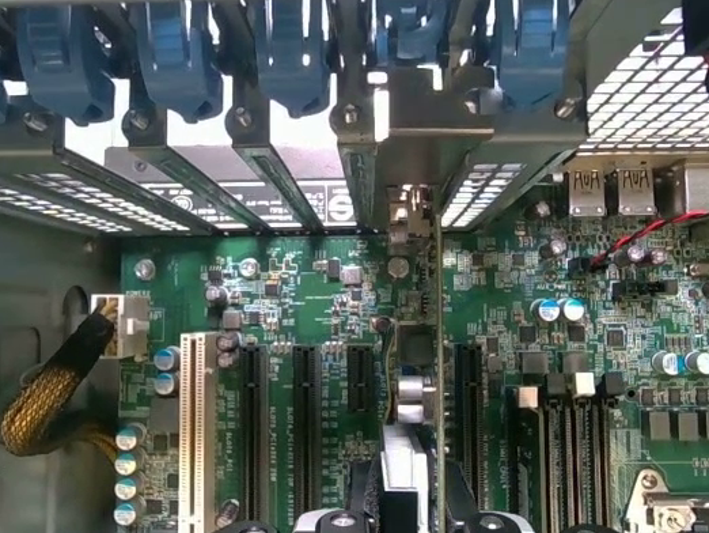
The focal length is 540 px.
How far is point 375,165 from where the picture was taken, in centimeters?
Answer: Maybe 11.8 cm.
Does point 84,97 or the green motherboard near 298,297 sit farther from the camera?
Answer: The green motherboard near 298,297 lies farther out.
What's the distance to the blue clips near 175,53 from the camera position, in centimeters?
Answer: 8.9 cm from the camera.
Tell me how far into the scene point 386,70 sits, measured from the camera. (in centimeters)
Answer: That's 10.2 cm.
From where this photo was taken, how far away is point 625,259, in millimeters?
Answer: It's 201 mm away.
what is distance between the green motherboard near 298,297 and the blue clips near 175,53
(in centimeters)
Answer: Around 13.1 cm.
